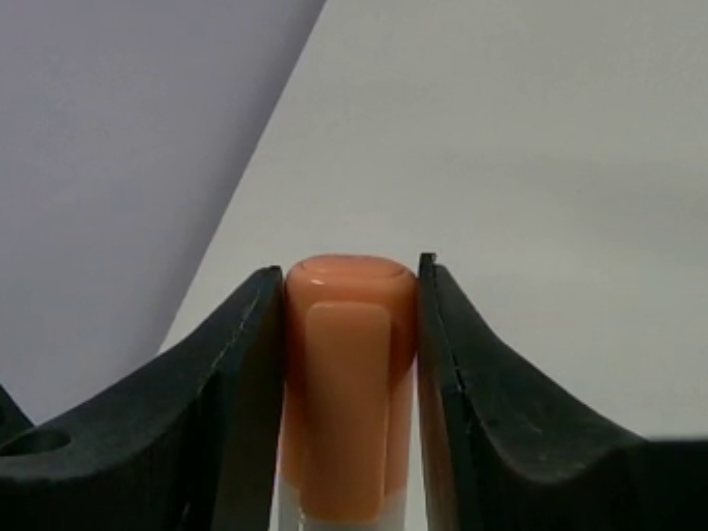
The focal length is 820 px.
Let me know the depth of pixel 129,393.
roughly 9.4 centimetres

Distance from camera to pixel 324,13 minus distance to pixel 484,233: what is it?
roughly 24.2 centimetres

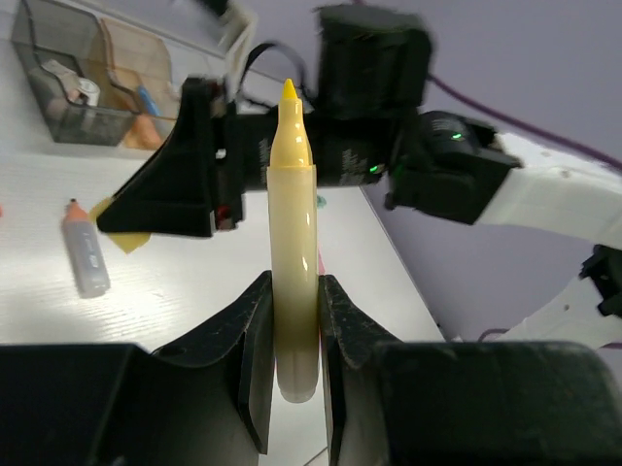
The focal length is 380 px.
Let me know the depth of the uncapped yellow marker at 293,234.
roughly 11.4 centimetres

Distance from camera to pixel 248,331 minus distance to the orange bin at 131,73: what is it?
roughly -46.0 centimetres

